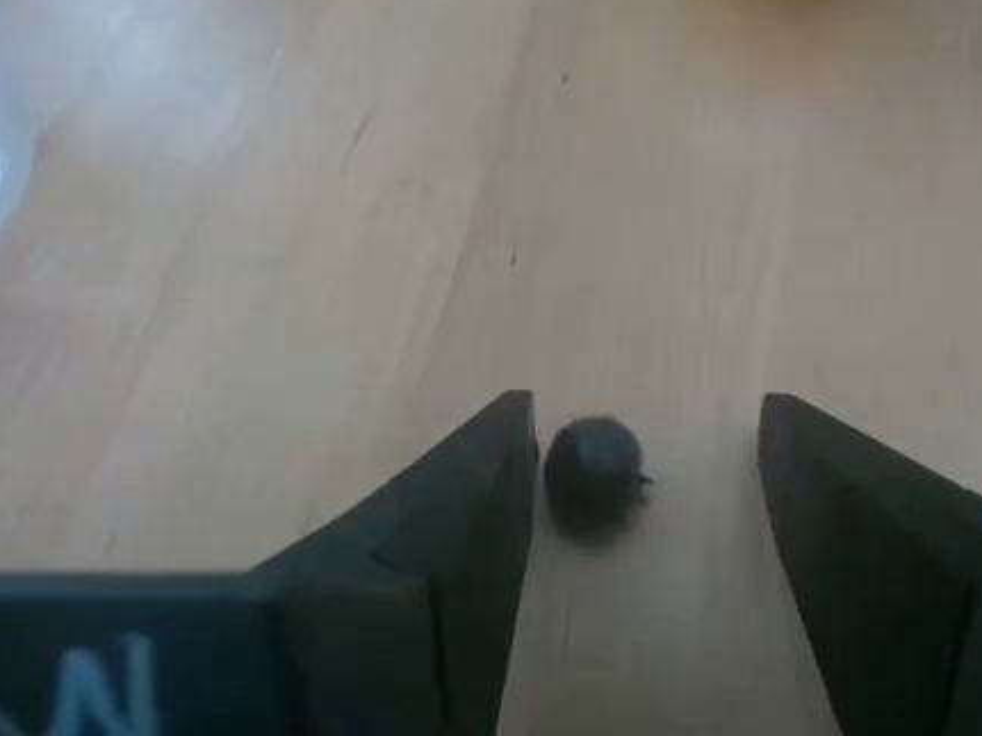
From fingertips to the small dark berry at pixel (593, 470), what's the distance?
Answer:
1.0 cm.
